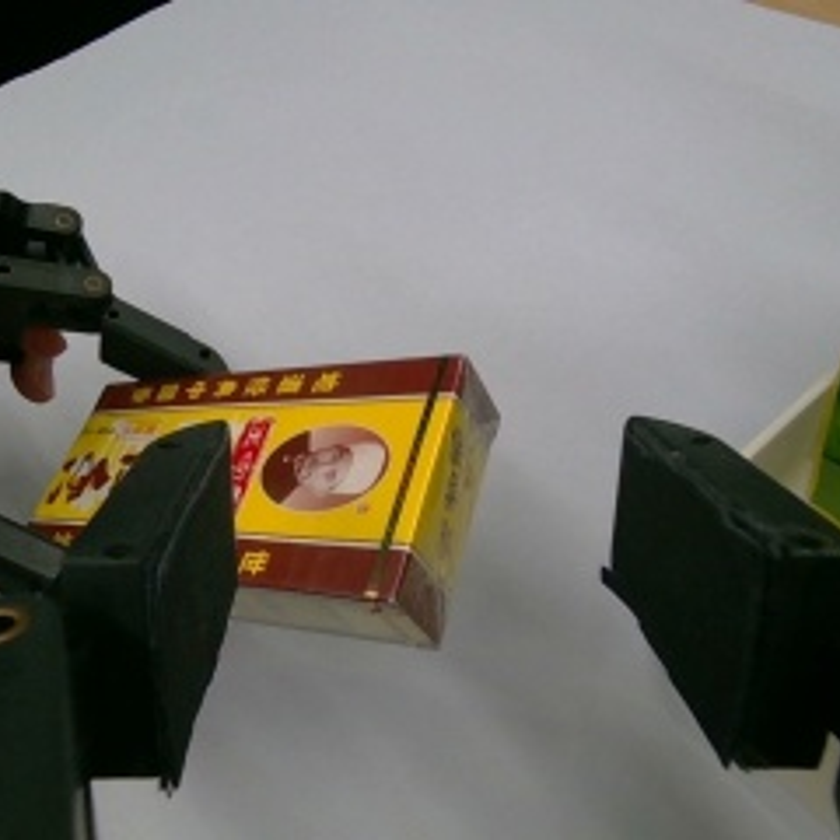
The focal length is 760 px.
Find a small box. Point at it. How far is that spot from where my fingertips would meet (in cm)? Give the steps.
Where the fingertips would meet: at (422, 479), depth ≈ 11.2 cm
Small box: at (362, 435), depth ≈ 16.5 cm
Ahead = object depth - fingertip depth = 16.5 - 11.2 = 5.3 cm
Right of the fingertips ≈ -0.9 cm
Down from the fingertips ≈ -0.6 cm
Distance = √(ahead² + right² + down²) = √(5.3² + (-0.9)² + (-0.6)²) = 5.4 cm
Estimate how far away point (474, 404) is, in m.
0.168
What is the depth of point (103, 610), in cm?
6.9
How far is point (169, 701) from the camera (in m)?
0.073
